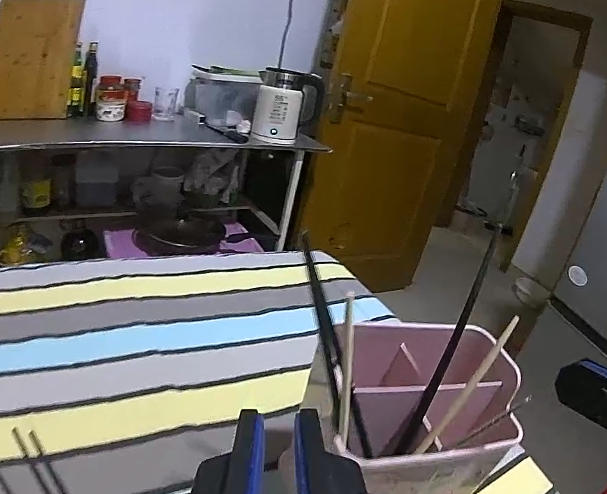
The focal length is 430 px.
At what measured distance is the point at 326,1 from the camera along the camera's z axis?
1.64m

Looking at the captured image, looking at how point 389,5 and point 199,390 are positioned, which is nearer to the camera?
point 199,390

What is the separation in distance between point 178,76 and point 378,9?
77.3cm

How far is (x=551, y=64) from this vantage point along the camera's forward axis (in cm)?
287.7

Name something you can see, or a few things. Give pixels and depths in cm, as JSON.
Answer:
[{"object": "striped tablecloth", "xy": [8, 353], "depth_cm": 34.5}, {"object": "kettle", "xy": [280, 115], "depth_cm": 128.9}, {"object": "wooden door", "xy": [400, 87], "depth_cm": 159.9}, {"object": "steel shelf", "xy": [120, 137], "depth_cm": 109.7}, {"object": "pink divided utensil holder", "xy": [455, 465], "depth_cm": 24.1}]

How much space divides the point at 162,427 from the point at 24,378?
14.7 cm

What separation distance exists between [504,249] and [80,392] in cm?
352.7

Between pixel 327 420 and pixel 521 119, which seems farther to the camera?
pixel 521 119

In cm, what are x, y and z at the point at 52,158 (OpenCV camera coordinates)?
(-84.0, -33.0, 126.1)

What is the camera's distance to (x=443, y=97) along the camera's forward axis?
5.756ft

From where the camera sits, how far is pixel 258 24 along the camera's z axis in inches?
61.10

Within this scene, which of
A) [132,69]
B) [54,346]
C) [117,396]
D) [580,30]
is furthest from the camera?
[580,30]

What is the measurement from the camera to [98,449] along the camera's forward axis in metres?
0.28

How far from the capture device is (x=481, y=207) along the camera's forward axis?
3730 mm

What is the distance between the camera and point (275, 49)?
1.64 meters

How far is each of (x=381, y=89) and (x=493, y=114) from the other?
2.34 m

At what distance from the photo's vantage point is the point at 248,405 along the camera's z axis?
37.2 centimetres

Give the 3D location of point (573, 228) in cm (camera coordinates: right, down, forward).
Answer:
(182.7, -19.1, 250.1)
